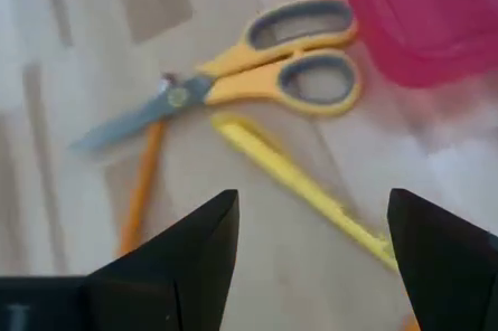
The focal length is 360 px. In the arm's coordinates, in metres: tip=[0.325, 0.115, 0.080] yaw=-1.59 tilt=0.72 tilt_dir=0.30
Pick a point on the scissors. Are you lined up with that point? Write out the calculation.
Scissors: at (254, 72)
Going straight down, the gripper lands at: (338, 226)
Offset right in the picture ≈ -0.045 m
Offset up in the picture ≈ 0.092 m
Picture right, in the arm's axes = (cos(yaw), sin(yaw)) = (cos(-1.59), sin(-1.59)) = (-0.019, -1.000)
Picture up, in the arm's axes = (-sin(yaw), cos(yaw)) = (1.000, -0.019)
Move = offset right × picture right + offset up × picture up = -0.045 × (-0.019, -1.000) + 0.092 × (1.000, -0.019) = (0.093, 0.043) m
Goal = tip + move = (0.325, 0.115) + (0.093, 0.043) = (0.418, 0.158) m
Length of the move = √(0.093² + 0.043²) = 0.102 m
Lined up (within 0.02 m)? 0.102 ≥ 0.02, so no
